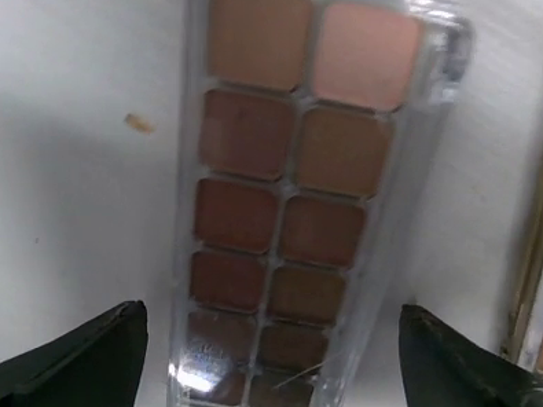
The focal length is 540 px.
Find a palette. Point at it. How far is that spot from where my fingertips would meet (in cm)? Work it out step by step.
Where the fingertips would meet: pixel (269, 315), depth: about 14.9 cm
Palette: pixel (322, 80), depth: about 11.1 cm
Forward = object depth - fingertip depth = 11.1 - 14.9 = -3.8 cm
Right of the fingertips: about 1.2 cm
Down from the fingertips: about -5.3 cm
Distance = sqrt(forward^2 + right^2 + down^2) = sqrt((-3.8)^2 + 1.2^2 + (-5.3)^2) = 6.6 cm
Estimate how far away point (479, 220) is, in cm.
12.9
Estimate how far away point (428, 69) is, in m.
0.109
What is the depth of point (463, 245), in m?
0.134
